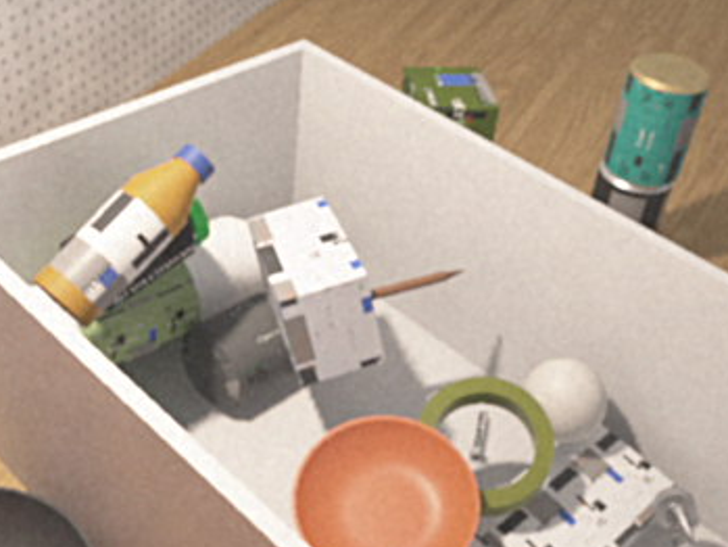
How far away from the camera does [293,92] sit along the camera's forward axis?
989mm

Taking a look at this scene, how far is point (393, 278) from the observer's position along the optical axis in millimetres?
1008

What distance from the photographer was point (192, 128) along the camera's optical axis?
35.99 inches

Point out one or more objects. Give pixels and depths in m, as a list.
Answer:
- can (656, 120): 0.973 m
- ball (568, 397): 0.803 m
- jar (236, 353): 0.855 m

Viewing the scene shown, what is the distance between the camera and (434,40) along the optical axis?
1503mm

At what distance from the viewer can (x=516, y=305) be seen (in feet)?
2.964

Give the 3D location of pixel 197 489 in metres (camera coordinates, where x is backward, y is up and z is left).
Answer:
(-0.577, -0.121, 0.093)

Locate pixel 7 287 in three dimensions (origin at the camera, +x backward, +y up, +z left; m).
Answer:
(-0.667, -0.009, 0.231)

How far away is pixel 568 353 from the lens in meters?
0.882

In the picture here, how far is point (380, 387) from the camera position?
939mm

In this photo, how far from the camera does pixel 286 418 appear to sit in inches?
35.31
